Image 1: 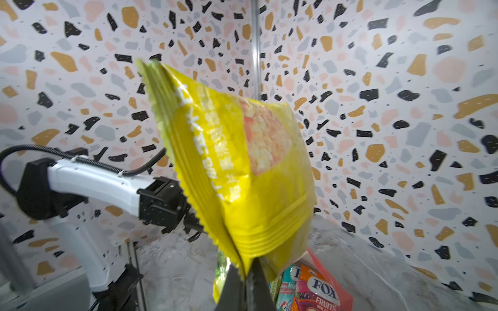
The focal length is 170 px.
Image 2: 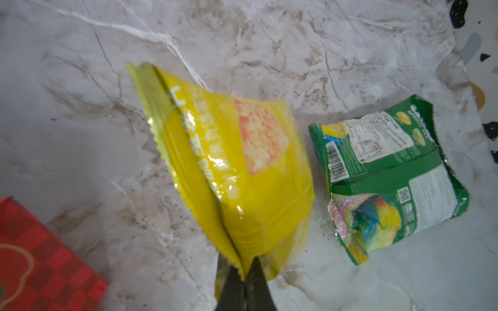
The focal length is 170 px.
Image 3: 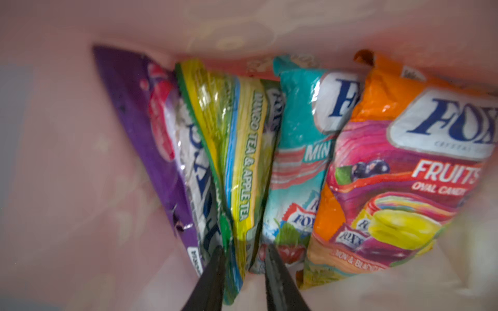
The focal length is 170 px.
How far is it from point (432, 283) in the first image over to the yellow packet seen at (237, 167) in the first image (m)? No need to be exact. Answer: ~0.80 metres
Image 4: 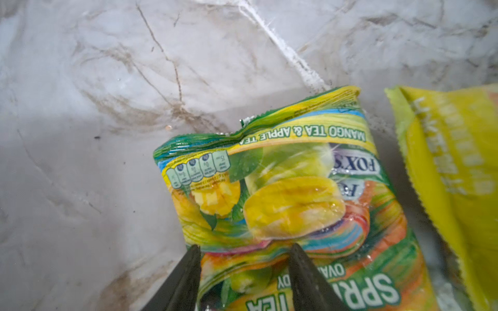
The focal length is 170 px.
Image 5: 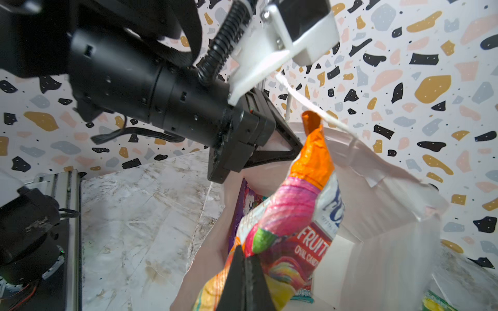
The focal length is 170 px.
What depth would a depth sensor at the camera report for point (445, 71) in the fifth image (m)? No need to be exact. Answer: ~0.41 metres
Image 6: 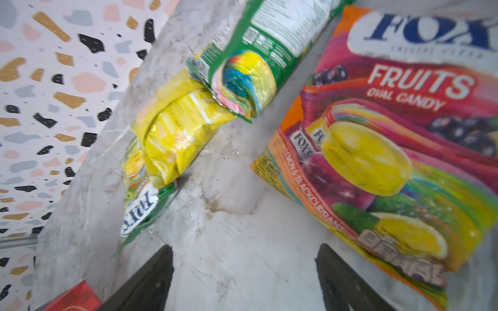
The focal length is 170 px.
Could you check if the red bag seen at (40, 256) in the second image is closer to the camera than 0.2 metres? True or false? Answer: True
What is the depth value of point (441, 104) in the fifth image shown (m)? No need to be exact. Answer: ~0.43 metres
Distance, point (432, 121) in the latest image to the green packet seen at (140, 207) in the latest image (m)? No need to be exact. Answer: ~0.29 metres
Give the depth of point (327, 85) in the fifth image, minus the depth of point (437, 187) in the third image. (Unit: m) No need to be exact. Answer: 0.52 metres
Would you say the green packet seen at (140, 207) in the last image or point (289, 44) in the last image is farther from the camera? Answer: The green packet seen at (140, 207) in the last image
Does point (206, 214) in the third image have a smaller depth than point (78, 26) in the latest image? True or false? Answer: True
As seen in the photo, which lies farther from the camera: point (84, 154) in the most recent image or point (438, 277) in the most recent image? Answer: Point (84, 154) in the most recent image
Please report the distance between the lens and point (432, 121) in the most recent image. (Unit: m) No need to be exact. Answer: ~0.09 metres
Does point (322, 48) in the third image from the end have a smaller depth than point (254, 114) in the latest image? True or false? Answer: True
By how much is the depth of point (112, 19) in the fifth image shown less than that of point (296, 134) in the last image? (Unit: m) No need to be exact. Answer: 0.04 metres
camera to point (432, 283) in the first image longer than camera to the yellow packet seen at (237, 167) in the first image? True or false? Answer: True
